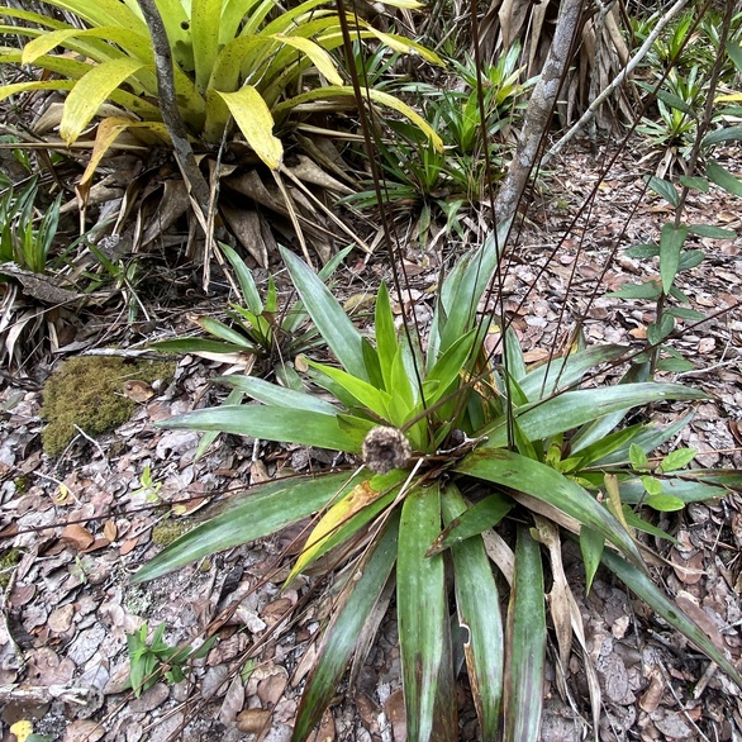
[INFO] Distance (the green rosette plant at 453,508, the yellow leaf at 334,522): 0.13 m.
